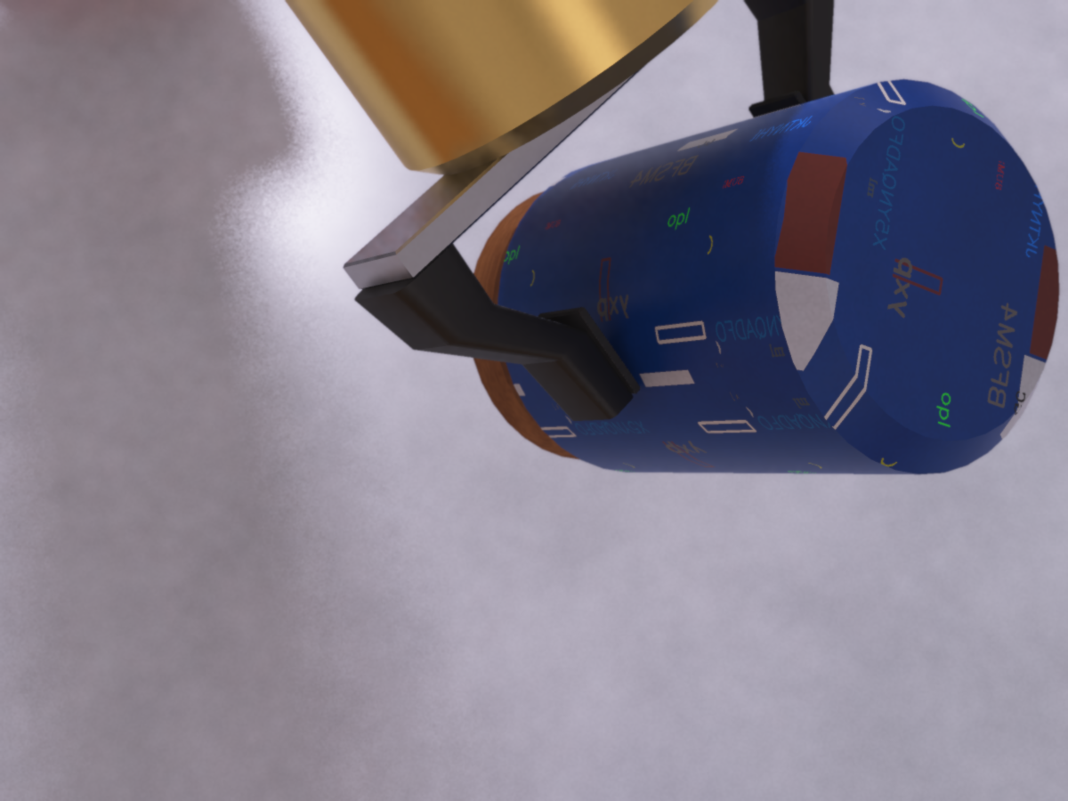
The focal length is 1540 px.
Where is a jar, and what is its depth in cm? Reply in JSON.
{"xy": [794, 291], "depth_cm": 26.1}
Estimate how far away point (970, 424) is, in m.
0.278
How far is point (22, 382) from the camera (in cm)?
54.3
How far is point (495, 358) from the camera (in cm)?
29.4
